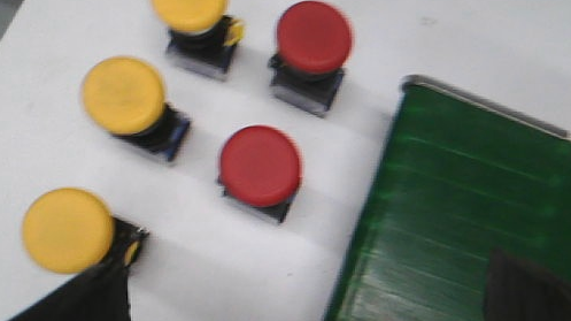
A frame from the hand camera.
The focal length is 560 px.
**x, y, z in centimeters of the yellow button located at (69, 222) relative to the camera (x right, y up, z forward)?**
-10.3, -2.3, 24.5

